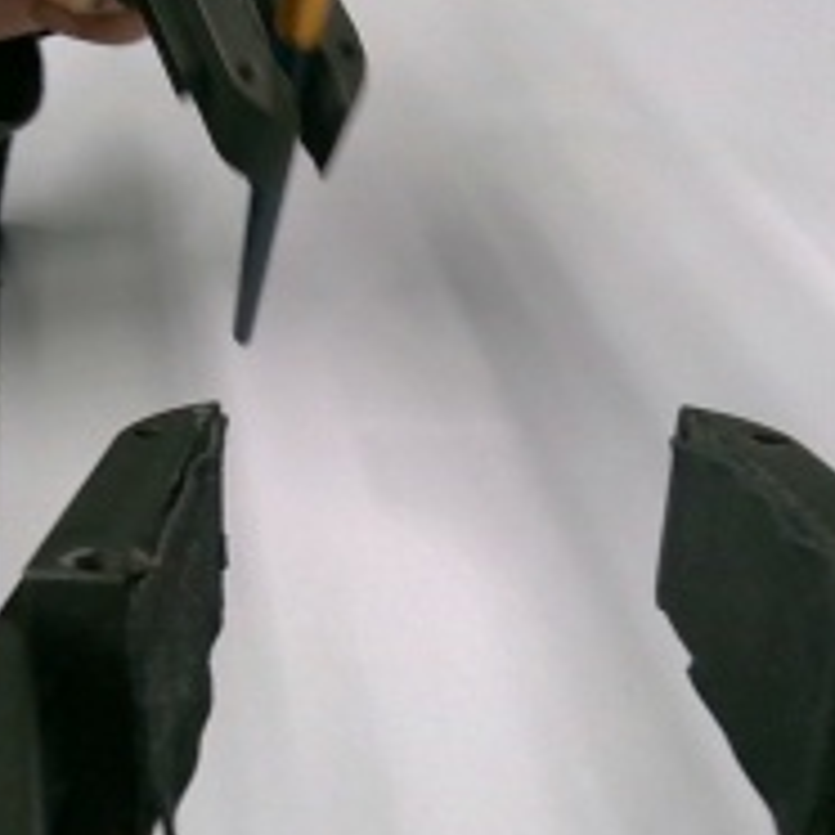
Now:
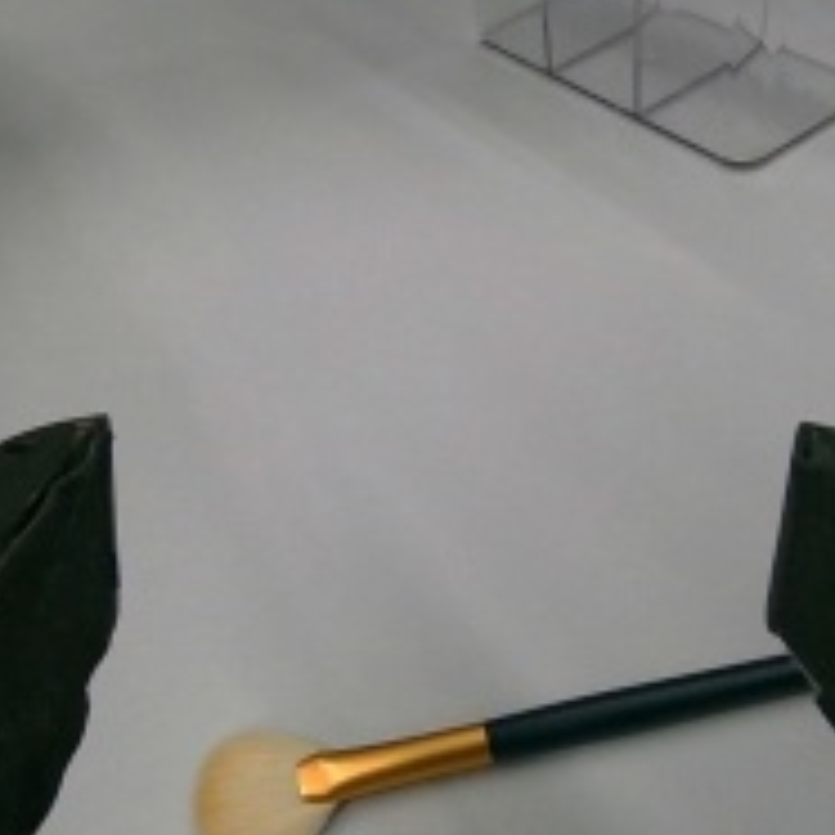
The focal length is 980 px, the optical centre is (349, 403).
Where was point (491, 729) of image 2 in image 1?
out of view
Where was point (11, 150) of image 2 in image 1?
[367, 226]
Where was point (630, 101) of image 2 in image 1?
out of view
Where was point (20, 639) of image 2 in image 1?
on the gripper
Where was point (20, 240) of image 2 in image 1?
[369, 347]
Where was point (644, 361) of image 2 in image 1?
out of view
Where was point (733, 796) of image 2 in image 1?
out of view
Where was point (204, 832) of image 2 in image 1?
out of view
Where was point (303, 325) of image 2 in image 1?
hidden
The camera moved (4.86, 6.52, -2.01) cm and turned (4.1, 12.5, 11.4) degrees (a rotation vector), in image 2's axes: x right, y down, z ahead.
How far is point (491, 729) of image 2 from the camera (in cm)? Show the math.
Same point in image 1: out of view, so can't triangulate
Estimated depth ~ 17.7 cm
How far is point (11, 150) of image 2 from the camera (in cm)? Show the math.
Same point in image 1: (367, 226)
Lens distortion: small
With the camera's turn undone = (367, 226) rotated by (-4.1, -12.5, -11.4) degrees = (124, 316)
Parallax in y = 316 - 150 = 166 px
Pixels from centre = 316 - 403 = -87 px
Depth = (focal length * move down - pixels from centre * move ahead) / parallax = (980 * 6.52 - (-87) * (-2.01)) / 166 = (6389.6 - 174.87) / 166 = 6214.73 / 166 = 37.4 cm
